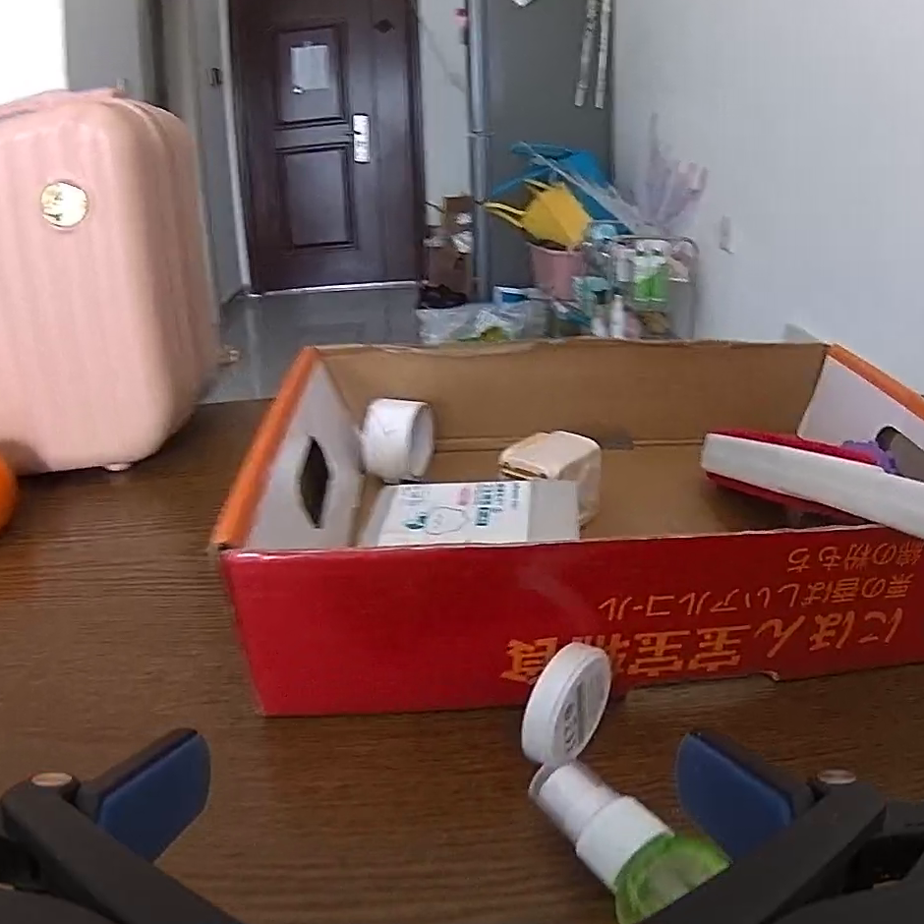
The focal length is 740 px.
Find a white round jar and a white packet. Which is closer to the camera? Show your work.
White round jar: at (566, 701), depth: about 21.4 cm
White packet: at (470, 512), depth: about 28.7 cm
Depths: 21.4 < 28.7
Closer: white round jar
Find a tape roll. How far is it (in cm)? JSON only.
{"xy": [395, 434], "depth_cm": 38.5}
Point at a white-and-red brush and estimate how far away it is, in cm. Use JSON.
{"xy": [842, 488], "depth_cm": 24.3}
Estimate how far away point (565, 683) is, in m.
0.213
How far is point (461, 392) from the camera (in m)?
0.427
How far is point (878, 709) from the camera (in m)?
0.242
